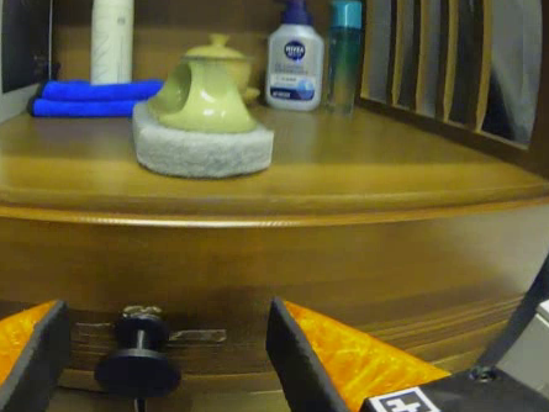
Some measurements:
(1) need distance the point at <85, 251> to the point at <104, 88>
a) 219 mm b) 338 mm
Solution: a
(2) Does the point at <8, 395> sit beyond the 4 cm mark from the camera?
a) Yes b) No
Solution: a
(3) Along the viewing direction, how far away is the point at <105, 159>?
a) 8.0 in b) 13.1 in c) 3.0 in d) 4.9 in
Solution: a
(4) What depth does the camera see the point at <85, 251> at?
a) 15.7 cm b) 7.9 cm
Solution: a
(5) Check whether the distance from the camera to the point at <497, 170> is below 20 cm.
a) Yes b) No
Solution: b
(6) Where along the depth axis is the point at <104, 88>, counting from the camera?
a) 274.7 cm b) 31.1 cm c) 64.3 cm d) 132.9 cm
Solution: b
